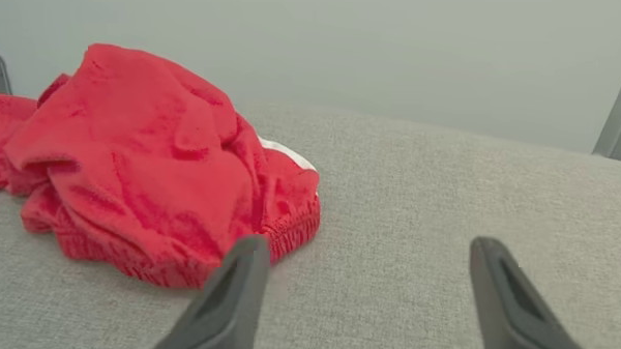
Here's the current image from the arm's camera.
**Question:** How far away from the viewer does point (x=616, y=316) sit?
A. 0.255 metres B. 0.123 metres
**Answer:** A.

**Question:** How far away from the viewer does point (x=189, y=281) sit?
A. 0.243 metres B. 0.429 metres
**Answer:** A.

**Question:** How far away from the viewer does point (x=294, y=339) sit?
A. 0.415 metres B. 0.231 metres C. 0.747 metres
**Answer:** B.

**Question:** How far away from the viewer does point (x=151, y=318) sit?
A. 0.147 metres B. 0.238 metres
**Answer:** B.

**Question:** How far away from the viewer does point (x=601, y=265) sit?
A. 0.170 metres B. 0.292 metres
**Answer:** B.

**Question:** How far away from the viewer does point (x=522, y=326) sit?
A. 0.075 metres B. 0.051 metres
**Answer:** A.

